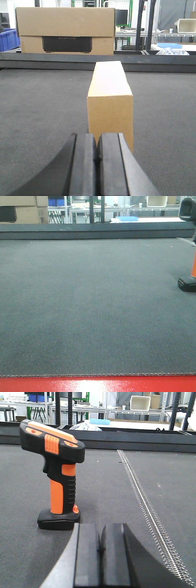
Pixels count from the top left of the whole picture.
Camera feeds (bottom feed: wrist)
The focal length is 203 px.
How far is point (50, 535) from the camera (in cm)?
34.7
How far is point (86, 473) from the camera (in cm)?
64.0
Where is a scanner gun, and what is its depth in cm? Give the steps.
Location: (56, 473)
Opposite edges: (52, 427), (52, 529)
Apparent span = 529 − 427 = 102 px
Real span ≈ 17.4 cm
Depth = focal length × real span / apparent span = 203 × 17.4 / 102 = 34.6 cm
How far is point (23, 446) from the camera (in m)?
0.30
